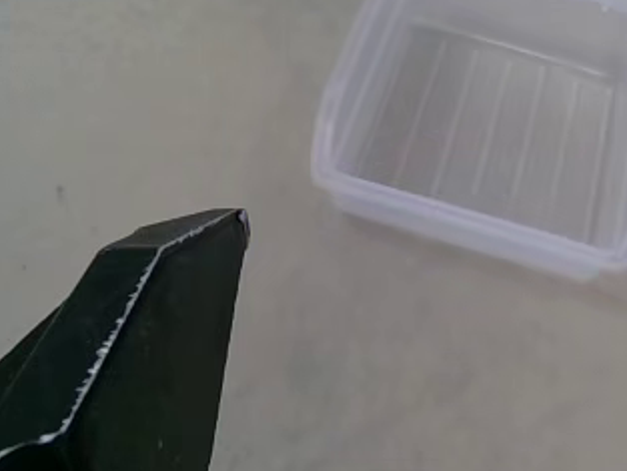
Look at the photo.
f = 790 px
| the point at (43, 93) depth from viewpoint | 11.0 in |
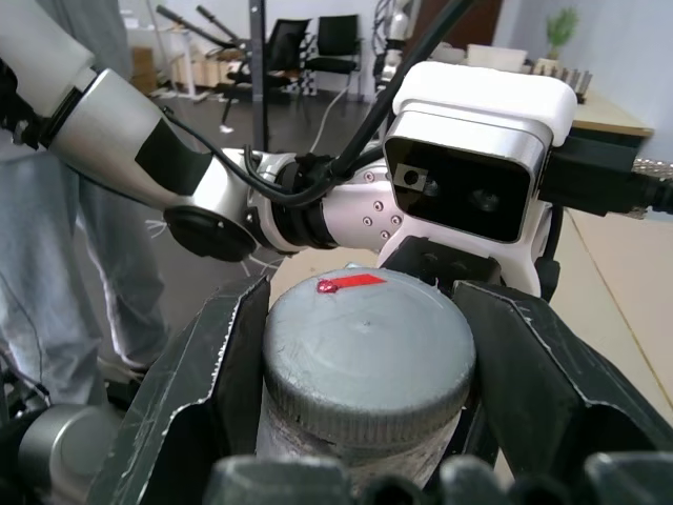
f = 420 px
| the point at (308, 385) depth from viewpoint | 2.9 in |
